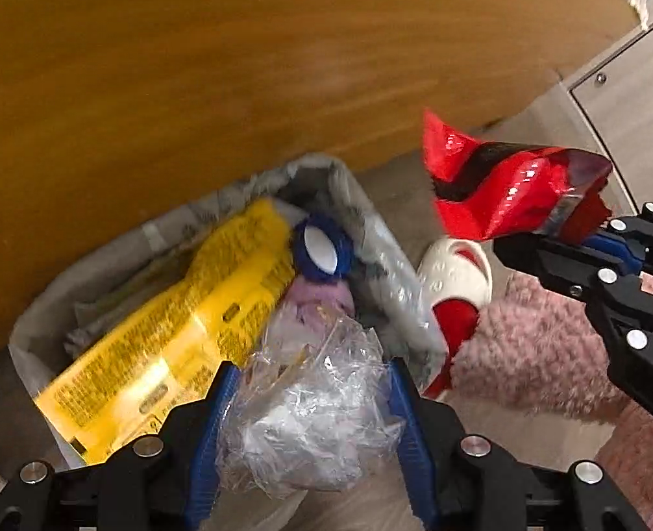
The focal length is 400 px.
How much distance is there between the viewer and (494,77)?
361 millimetres

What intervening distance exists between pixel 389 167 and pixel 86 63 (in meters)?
0.523

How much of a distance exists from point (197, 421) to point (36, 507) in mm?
44

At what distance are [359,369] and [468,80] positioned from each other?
0.326 m

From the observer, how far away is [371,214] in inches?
11.57

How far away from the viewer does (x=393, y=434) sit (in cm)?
9.3

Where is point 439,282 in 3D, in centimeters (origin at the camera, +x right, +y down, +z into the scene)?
(14.2, 2.1, 49.2)

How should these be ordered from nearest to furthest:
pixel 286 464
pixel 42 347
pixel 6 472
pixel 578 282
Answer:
1. pixel 286 464
2. pixel 578 282
3. pixel 42 347
4. pixel 6 472

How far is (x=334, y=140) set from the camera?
0.963 feet

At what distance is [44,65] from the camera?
0.083 meters

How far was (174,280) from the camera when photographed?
0.255 m

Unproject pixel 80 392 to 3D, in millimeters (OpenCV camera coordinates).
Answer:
(-129, 67, 175)

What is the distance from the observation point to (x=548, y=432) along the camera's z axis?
23.25 inches

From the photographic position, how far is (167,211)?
23.2 centimetres

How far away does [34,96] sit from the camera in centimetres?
9.0

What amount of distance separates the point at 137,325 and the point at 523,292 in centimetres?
34.5

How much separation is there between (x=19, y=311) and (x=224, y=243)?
15.7cm

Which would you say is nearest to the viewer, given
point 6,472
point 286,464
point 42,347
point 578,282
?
point 286,464

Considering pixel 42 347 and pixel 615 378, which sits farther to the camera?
pixel 42 347

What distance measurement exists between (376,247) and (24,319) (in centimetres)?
24.3

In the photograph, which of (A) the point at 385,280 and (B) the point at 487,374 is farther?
(B) the point at 487,374

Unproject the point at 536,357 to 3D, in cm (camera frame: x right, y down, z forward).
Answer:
(19.2, 8.3, 32.3)

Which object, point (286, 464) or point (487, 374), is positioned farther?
point (487, 374)
